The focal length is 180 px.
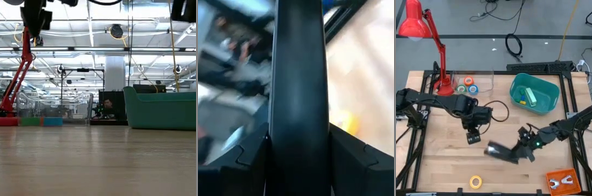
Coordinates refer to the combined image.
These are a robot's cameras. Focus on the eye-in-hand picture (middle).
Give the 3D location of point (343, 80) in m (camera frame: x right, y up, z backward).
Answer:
(0.117, 0.043, -0.460)

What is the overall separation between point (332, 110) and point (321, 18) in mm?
360

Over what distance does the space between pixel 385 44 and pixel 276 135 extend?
15.49 inches

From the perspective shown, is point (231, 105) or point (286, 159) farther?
point (231, 105)

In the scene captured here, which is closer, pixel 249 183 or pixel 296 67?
pixel 249 183

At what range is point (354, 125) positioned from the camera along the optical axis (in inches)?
14.27

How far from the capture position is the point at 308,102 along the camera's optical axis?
87mm

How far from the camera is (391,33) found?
1.298 ft

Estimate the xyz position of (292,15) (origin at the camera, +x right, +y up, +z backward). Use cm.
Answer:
(-0.2, 4.8, -10.2)

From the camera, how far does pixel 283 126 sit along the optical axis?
0.08m

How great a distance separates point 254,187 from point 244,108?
6.209 feet

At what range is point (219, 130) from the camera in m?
1.59

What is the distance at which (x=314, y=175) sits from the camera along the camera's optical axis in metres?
0.08

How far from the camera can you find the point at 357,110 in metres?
0.38

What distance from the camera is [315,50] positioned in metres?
0.10

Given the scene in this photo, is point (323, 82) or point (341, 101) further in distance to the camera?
point (341, 101)

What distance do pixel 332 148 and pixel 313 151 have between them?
0.42 inches

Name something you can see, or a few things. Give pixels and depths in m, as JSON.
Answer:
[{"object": "dark bar", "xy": [298, 76], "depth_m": 0.090}]
